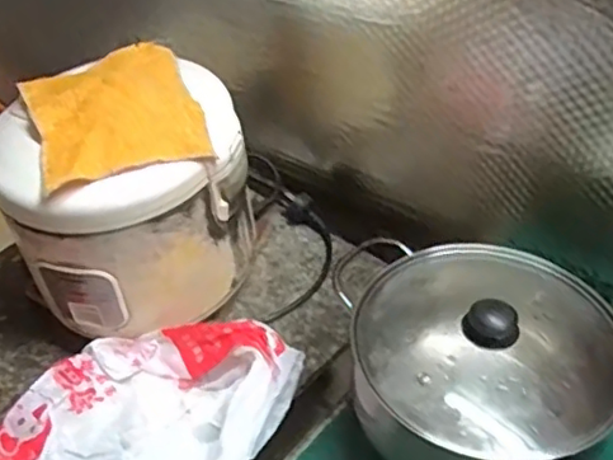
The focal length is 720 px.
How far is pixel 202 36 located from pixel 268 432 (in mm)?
548

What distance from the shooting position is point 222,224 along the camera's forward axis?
2.442 feet

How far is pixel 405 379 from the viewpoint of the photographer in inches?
23.00

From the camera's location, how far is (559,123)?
693 millimetres

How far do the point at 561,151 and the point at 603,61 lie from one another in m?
0.101

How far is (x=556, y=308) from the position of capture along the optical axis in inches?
24.90

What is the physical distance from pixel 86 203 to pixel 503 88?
40.6 cm

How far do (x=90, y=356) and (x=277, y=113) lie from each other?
444mm

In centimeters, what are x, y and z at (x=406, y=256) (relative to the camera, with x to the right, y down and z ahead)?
(9.4, 2.5, 69.3)

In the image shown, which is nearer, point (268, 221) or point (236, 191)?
point (236, 191)

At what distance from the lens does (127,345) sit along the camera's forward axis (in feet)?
2.498

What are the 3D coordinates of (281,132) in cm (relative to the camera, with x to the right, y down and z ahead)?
(-3.7, -13.9, 103.9)

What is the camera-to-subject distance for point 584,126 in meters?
0.678

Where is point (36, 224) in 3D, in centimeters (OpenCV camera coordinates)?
(-25.5, -0.5, 66.7)

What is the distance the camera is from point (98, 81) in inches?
27.94

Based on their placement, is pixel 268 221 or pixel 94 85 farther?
pixel 268 221

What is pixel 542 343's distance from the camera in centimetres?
60.5

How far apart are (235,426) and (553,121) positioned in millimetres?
410

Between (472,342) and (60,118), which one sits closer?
(472,342)

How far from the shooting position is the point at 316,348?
786 mm

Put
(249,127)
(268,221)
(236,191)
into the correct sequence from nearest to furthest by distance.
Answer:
(236,191)
(268,221)
(249,127)

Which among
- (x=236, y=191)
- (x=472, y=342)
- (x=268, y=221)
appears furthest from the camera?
(x=268, y=221)

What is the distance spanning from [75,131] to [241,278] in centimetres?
27.2
